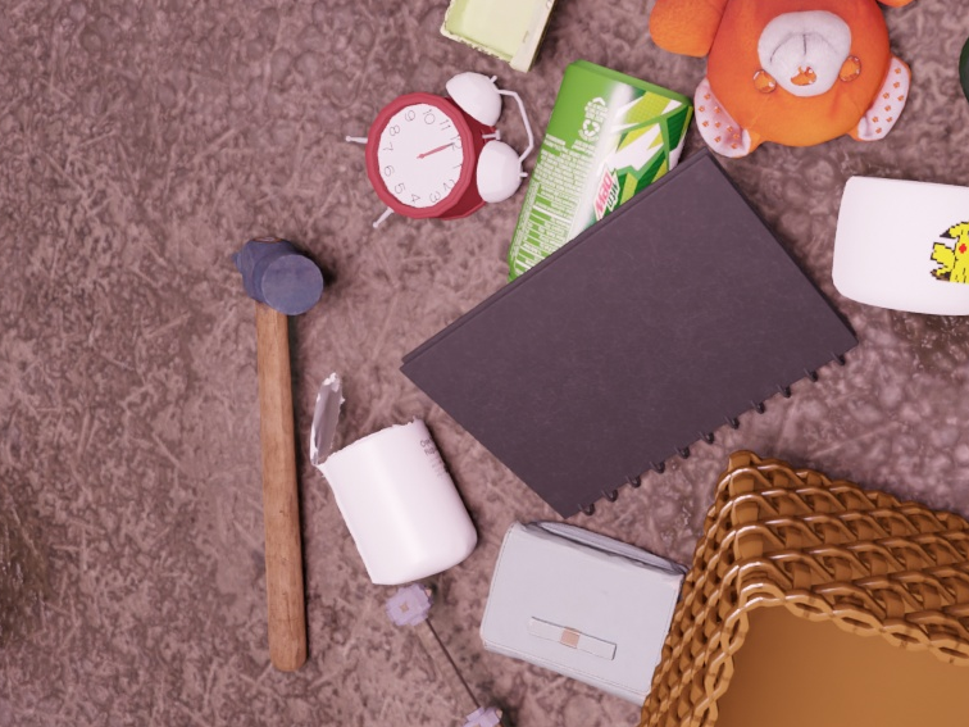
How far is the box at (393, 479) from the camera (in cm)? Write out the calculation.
Opposite edges: (334, 372), (435, 575)
Real span ~ 15.5 cm
Span in pixels = sqrt((435 - 334)**2 + (575 - 372)**2) = 227 px
Focal length ~ 1180 px
Depth = focal length * real span / span in pixels = 1180 * 15.5 / 227 = 80.6 cm
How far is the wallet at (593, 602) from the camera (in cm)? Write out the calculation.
Opposite edges: (493, 572), (667, 635)
Real span ~ 12.3 cm
Span in pixels = sqrt((667 - 493)**2 + (635 - 572)**2) = 185 px
Depth = focal length * real span / span in pixels = 1180 * 12.3 / 185 = 78.5 cm
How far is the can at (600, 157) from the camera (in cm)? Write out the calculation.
Opposite edges: (587, 61), (514, 279)
Real span ~ 14.3 cm
Span in pixels = sqrt((587 - 514)**2 + (279 - 61)**2) = 230 px
Depth = focal length * real span / span in pixels = 1180 * 14.3 / 230 = 73.4 cm
